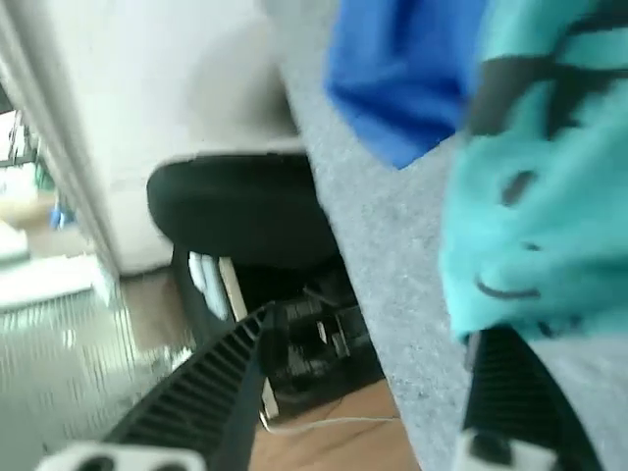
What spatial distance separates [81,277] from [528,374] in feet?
7.632

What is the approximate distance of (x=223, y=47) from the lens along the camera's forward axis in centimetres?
65.1

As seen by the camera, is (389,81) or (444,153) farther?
(444,153)

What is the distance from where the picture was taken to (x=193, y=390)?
0.306 ft

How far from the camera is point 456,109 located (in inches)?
8.76

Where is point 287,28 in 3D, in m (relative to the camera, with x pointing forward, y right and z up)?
(0.421, -0.024, 0.197)

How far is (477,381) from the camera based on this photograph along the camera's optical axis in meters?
0.097

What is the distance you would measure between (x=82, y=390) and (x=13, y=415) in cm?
31.7

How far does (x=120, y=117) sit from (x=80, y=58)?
159 millimetres

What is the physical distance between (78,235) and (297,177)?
811 mm

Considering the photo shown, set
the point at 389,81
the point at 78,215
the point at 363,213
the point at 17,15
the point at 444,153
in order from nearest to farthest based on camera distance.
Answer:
1. the point at 389,81
2. the point at 444,153
3. the point at 363,213
4. the point at 17,15
5. the point at 78,215

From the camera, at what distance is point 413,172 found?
12.02 inches

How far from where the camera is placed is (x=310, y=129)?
1.394 ft

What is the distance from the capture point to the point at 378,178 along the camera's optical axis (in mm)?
346

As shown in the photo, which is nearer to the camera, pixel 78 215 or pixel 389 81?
pixel 389 81

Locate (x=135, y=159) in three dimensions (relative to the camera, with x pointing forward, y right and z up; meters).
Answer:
(0.904, -0.360, 0.157)

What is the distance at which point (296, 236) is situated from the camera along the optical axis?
88.2 cm

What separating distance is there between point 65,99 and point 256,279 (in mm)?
587

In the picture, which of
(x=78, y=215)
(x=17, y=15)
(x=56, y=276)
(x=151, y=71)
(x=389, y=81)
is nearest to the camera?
(x=389, y=81)

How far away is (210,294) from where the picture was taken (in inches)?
42.19

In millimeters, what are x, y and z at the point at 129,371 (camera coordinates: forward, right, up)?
(2208, -912, -668)

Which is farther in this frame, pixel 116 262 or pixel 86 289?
pixel 86 289

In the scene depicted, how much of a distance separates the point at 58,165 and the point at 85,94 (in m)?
0.193
